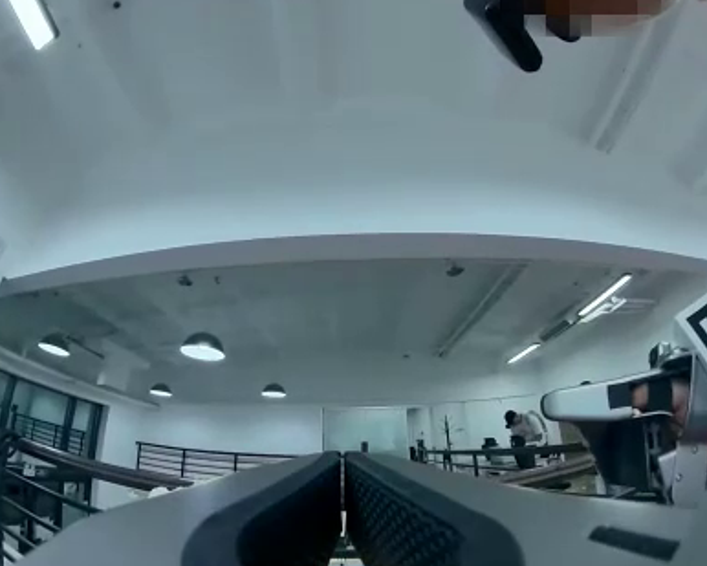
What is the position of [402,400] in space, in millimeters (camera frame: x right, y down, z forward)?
(1317, 3095, 6858)

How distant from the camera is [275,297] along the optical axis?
472.9 centimetres

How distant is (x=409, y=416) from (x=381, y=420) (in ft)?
2.58

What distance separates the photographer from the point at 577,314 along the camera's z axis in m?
4.25

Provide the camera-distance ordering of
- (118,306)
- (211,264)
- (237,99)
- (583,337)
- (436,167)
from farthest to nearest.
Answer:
(583,337), (118,306), (237,99), (436,167), (211,264)

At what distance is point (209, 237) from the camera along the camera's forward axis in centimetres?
146.6

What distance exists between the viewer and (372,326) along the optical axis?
5.80m

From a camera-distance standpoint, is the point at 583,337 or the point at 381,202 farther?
the point at 583,337

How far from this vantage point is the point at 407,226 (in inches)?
58.42

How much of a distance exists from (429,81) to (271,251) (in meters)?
2.18

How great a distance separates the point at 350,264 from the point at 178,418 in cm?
722.1

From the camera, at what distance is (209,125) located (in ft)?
7.58

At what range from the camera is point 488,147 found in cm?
203.9

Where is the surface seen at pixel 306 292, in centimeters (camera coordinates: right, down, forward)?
(-79.6, 14.9, 467.4)

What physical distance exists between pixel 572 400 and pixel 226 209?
1798 millimetres

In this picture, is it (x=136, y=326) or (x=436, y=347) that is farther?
(x=436, y=347)

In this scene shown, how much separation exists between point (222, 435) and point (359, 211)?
7.86 metres

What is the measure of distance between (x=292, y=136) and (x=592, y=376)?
8067 millimetres

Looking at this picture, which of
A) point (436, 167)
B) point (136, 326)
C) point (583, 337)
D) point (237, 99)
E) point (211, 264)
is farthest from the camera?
point (583, 337)

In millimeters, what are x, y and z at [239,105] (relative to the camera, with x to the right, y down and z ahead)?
(-1036, -1687, 2297)

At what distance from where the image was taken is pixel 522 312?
17.836 feet

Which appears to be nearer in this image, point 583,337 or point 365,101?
point 365,101

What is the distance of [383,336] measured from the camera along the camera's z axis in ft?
20.25
